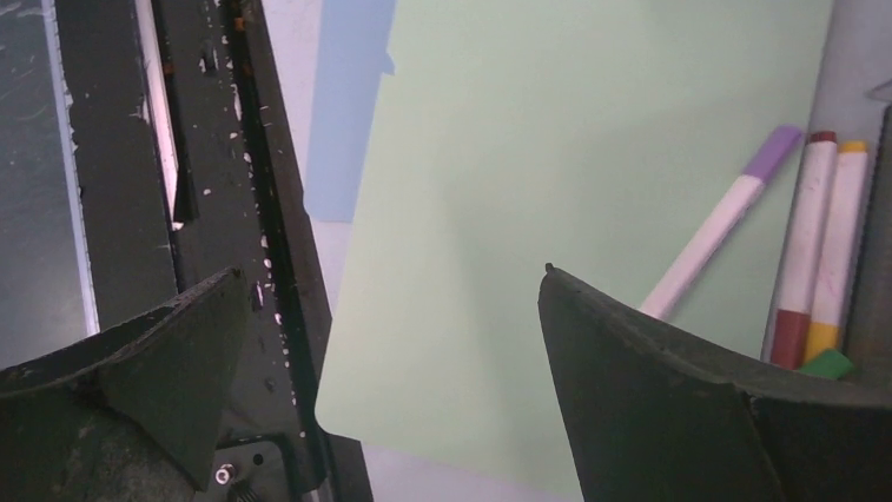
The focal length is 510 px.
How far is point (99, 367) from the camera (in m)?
0.077
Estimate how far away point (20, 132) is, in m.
0.343
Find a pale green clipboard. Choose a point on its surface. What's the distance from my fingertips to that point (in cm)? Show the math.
Where the fingertips would meet: at (392, 277), depth ≈ 14.9 cm
Pale green clipboard: at (596, 84), depth ≈ 28.3 cm
Forward = object depth - fingertip depth = 28.3 - 14.9 = 13.4 cm
Right of the fingertips ≈ 11.3 cm
Down from the fingertips ≈ -9.2 cm
Distance = sqrt(forward^2 + right^2 + down^2) = sqrt(13.4^2 + 11.3^2 + (-9.2)^2) = 19.8 cm
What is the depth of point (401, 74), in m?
0.304
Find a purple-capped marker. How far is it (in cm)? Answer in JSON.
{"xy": [784, 139], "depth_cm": 26.1}
